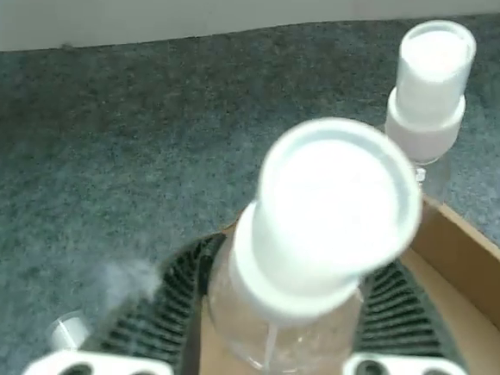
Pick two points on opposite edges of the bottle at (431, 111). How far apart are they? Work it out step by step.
Real size ≈ 2.2 cm
Edges: (388, 102), (461, 118)
Size in the image = √((461 − 388)² + (118 − 102)²) = 75 px
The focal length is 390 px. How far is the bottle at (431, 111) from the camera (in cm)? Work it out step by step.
Distance from the camera = focal length × real size ÷ size in the image = 390 × 2.2 ÷ 75 = 11.4 cm
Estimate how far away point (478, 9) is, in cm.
35.2
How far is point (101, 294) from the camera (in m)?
0.203
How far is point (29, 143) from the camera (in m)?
0.254
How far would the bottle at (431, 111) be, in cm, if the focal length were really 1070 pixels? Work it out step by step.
Distance from the camera = focal length × real size ÷ size in the image = 1070 × 2.2 ÷ 75 = 31.4 cm
